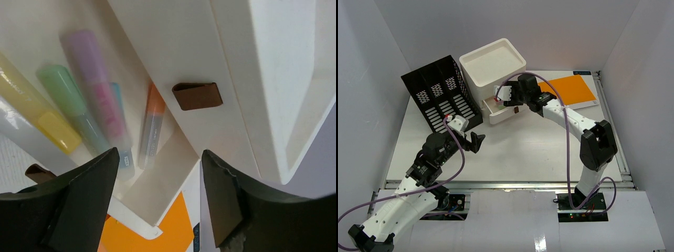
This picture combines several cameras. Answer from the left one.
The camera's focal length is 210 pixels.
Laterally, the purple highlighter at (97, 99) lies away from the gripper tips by 6.4cm to the left.
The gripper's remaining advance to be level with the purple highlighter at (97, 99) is 6.9cm.
